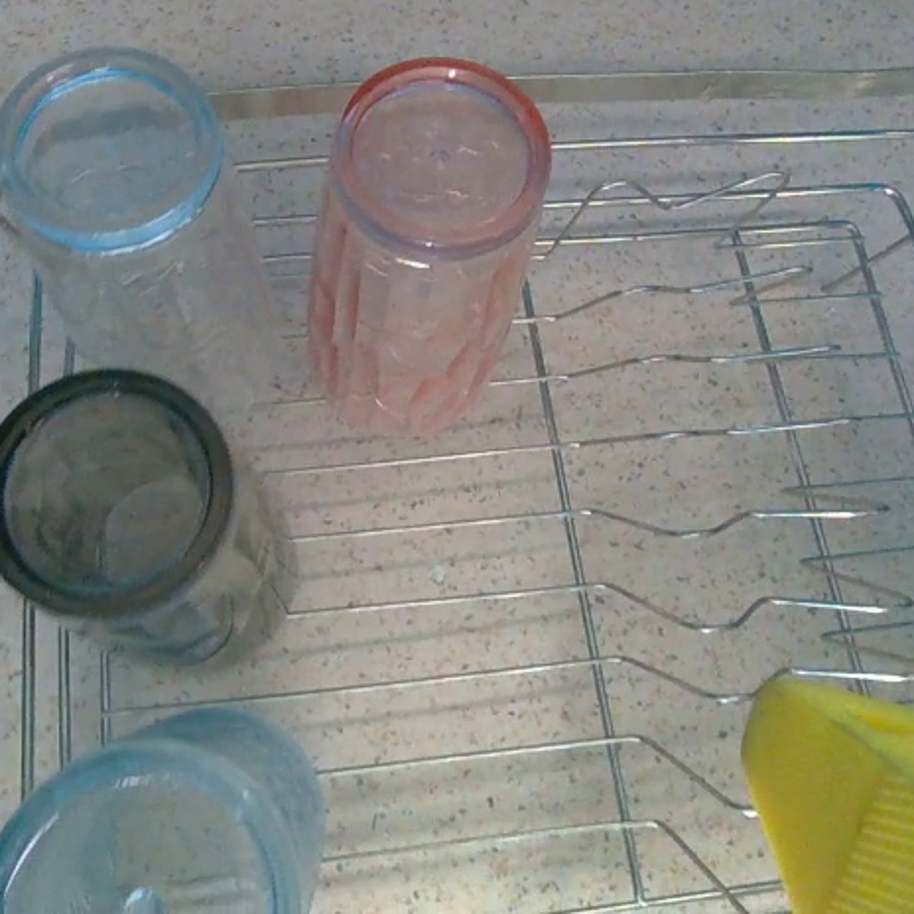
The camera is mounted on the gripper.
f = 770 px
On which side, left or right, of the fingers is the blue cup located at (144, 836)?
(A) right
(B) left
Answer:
B
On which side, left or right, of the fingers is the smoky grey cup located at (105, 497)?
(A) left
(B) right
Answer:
A
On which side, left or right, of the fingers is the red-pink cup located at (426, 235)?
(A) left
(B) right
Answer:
B
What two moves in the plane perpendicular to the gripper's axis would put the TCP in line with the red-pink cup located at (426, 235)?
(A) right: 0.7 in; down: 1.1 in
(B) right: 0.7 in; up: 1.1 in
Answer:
B
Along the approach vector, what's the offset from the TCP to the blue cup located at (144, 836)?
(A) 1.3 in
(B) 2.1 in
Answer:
A
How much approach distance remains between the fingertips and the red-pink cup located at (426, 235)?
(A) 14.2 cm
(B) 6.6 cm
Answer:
A
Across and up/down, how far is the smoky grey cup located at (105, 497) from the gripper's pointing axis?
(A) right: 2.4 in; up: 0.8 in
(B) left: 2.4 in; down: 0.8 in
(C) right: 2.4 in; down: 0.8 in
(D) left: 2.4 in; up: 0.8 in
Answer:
B
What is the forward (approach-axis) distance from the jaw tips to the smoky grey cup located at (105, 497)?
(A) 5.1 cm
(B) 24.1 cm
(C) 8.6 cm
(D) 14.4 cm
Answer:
C
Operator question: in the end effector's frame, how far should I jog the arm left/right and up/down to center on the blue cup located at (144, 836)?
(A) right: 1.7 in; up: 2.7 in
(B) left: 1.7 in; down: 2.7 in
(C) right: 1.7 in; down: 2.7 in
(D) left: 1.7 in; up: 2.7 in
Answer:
B
